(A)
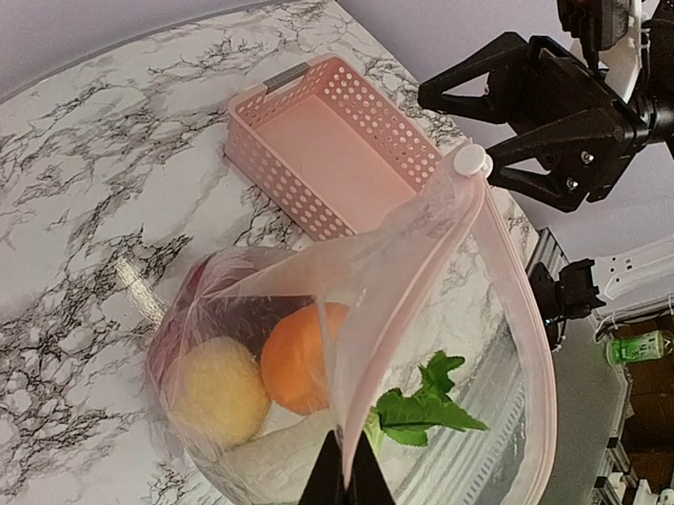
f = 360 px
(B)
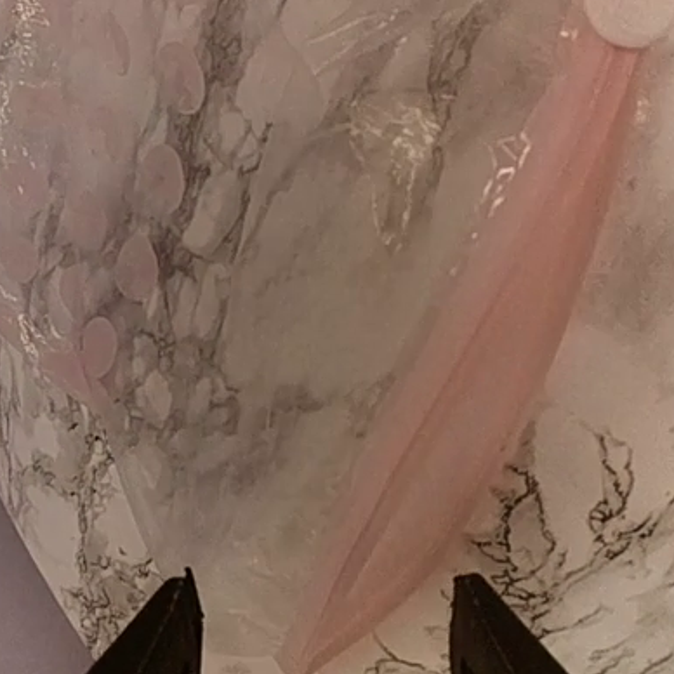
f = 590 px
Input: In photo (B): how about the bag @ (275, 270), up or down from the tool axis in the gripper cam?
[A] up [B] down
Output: [A]
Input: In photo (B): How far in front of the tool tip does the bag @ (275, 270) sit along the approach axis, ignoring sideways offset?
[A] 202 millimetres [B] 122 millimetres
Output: [B]
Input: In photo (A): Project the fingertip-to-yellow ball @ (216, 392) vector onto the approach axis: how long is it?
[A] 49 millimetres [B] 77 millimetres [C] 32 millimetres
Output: [B]
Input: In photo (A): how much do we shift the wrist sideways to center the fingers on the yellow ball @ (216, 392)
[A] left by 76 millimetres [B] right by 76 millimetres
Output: [A]
